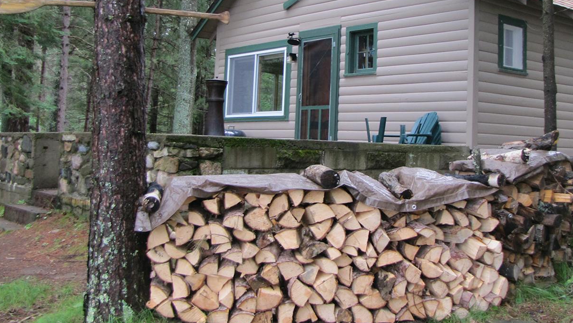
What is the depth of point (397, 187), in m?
3.947
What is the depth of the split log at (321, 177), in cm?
352.5
